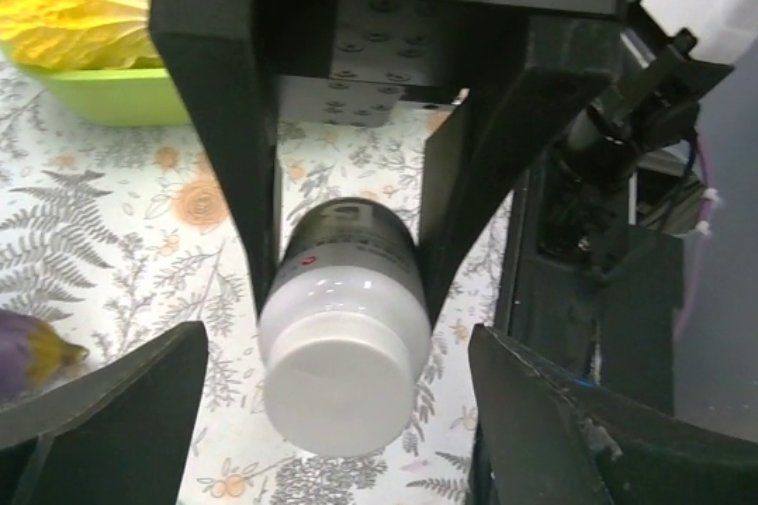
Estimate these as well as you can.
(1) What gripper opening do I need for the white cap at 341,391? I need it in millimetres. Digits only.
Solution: 37
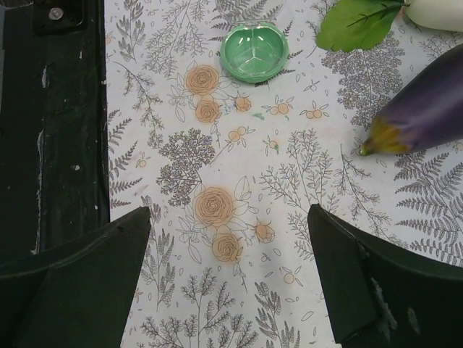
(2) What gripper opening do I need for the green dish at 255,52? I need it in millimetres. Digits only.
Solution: 73
